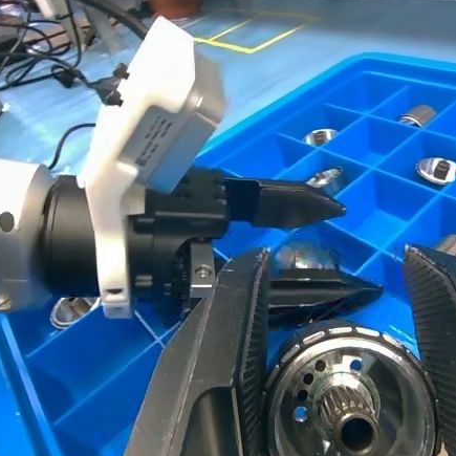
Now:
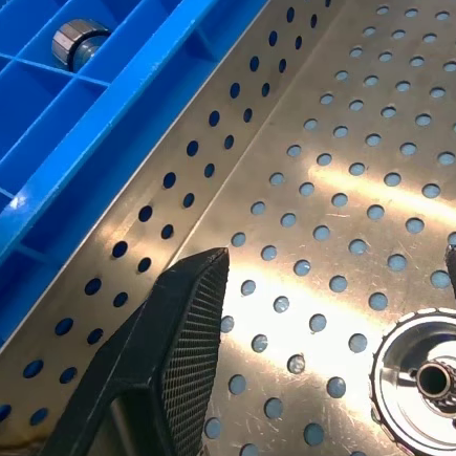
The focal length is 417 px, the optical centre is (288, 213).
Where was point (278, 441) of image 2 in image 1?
out of view
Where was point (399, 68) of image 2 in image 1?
out of view
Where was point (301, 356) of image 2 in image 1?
out of view
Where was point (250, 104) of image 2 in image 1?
out of view
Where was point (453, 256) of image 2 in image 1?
on the gripper
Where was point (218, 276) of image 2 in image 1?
on the gripper
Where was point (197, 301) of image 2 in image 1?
on the gripper
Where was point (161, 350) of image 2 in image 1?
on the gripper
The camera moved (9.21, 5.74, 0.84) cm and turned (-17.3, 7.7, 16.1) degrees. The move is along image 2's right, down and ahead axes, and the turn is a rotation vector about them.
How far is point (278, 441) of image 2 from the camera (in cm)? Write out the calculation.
Same point in image 1: out of view, so can't triangulate
Depth by eye: about 14.0 cm
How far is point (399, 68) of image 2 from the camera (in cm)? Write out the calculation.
Same point in image 1: out of view, so can't triangulate
Depth by eye: about 20.1 cm
